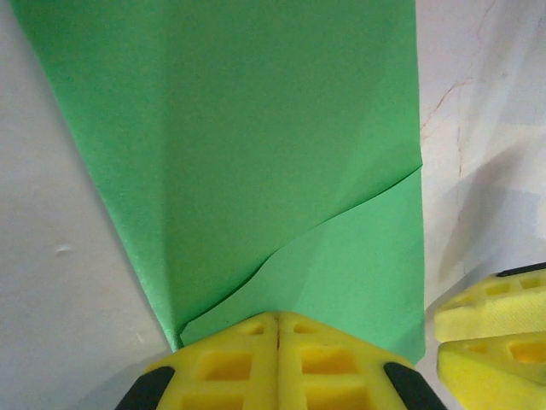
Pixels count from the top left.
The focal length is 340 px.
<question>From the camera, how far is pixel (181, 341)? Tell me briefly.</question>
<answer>Close to 7.8cm.</answer>
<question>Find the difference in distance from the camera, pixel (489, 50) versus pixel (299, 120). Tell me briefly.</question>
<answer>It's 4.6cm deeper.</answer>
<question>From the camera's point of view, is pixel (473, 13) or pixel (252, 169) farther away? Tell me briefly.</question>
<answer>My answer is pixel (473, 13).</answer>
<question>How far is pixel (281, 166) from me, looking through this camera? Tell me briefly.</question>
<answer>Roughly 8.3cm.</answer>
